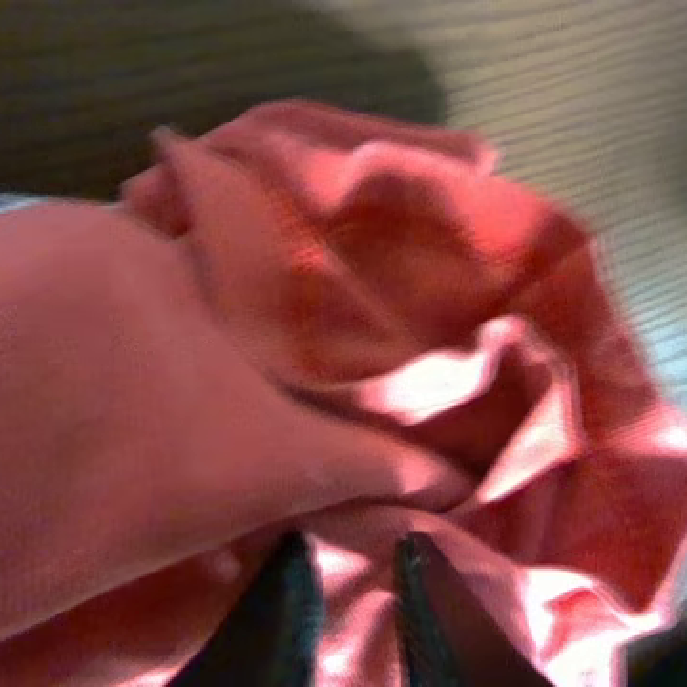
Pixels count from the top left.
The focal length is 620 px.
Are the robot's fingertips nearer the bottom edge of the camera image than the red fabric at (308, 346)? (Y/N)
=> Y.
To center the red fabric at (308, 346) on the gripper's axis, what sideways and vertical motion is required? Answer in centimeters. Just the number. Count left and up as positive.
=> [+0.7, +2.9]
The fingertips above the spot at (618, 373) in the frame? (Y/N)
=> N.
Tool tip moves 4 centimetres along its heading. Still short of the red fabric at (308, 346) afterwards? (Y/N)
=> N.
